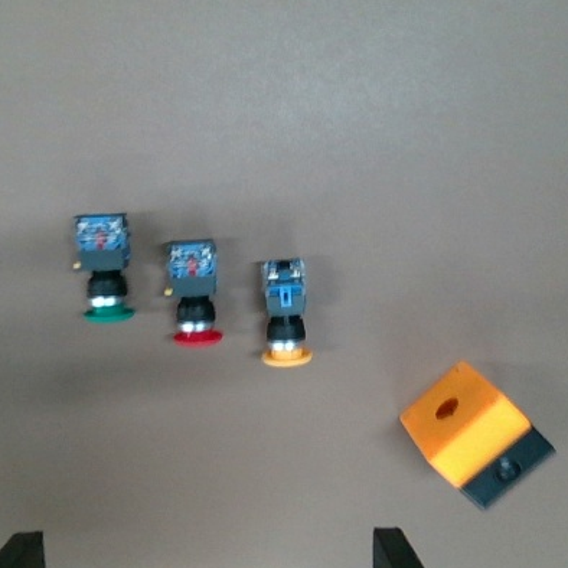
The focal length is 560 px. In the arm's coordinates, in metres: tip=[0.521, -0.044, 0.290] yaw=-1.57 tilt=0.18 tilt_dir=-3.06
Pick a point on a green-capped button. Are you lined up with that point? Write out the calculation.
Green-capped button: pixel (107, 277)
Spot straight below the gripper: (221, 304)
Offset right in the picture ≈ -0.083 m
Offset up in the picture ≈ 0.028 m
Picture right, in the arm's axes = (cos(yaw), sin(yaw)) = (cos(-1.57), sin(-1.57)) = (0.001, -1.000)
Picture up, in the arm's axes = (-sin(yaw), cos(yaw)) = (1.000, 0.001)
Move = offset right × picture right + offset up × picture up = -0.083 × (0.001, -1.000) + 0.028 × (1.000, 0.001) = (0.028, 0.083) m
Goal = tip + move = (0.521, -0.044) + (0.028, 0.083) = (0.549, 0.039) m
Distance to move = √(0.028² + 0.083²) = 0.088 m
Lined up (within 0.02 m)? 0.088 ≥ 0.02, so no
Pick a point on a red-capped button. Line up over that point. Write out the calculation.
Red-capped button: pixel (193, 303)
Spot straight below the gripper: (221, 304)
Offset right in the picture ≈ -0.021 m
Offset up in the picture ≈ 0.007 m
Picture right, in the arm's axes = (cos(yaw), sin(yaw)) = (cos(-1.57), sin(-1.57)) = (0.001, -1.000)
Picture up, in the arm's axes = (-sin(yaw), cos(yaw)) = (1.000, 0.001)
Move = offset right × picture right + offset up × picture up = -0.021 × (0.001, -1.000) + 0.007 × (1.000, 0.001) = (0.007, 0.021) m
Goal = tip + move = (0.521, -0.044) + (0.007, 0.021) = (0.528, -0.023) m
Distance to move = √(0.007² + 0.021²) = 0.022 m
Lined up before the move (within 0.02 m)? 0.022 ≥ 0.02, so no
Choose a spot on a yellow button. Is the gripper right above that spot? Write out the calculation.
Yellow button: pixel (286, 323)
Spot straight below the gripper: (221, 304)
Offset right in the picture ≈ 0.048 m
Offset up in the picture ≈ -0.008 m
Picture right, in the arm's axes = (cos(yaw), sin(yaw)) = (cos(-1.57), sin(-1.57)) = (0.001, -1.000)
Picture up, in the arm's axes = (-sin(yaw), cos(yaw)) = (1.000, 0.001)
Move = offset right × picture right + offset up × picture up = 0.048 × (0.001, -1.000) + (-0.008) × (1.000, 0.001) = (-0.008, -0.048) m
Goal = tip + move = (0.521, -0.044) + (-0.008, -0.048) = (0.513, -0.092) m
Distance to move = √((-0.008)² + (-0.048)²) = 0.049 m
Lined up (within 0.02 m)? 0.049 ≥ 0.02, so no
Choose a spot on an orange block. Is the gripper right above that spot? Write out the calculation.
Orange block: pixel (473, 433)
Spot straight below the gripper: (221, 304)
Offset right in the picture ≈ 0.177 m
Offset up in the picture ≈ -0.078 m
Picture right, in the arm's axes = (cos(yaw), sin(yaw)) = (cos(-1.57), sin(-1.57)) = (0.001, -1.000)
Picture up, in the arm's axes = (-sin(yaw), cos(yaw)) = (1.000, 0.001)
Move = offset right × picture right + offset up × picture up = 0.177 × (0.001, -1.000) + (-0.078) × (1.000, 0.001) = (-0.078, -0.177) m
Goal = tip + move = (0.521, -0.044) + (-0.078, -0.177) = (0.443, -0.221) m
Distance to move = √((-0.078)² + (-0.177)²) = 0.193 m
Lined up (within 0.02 m)? 0.193 ≥ 0.02, so no
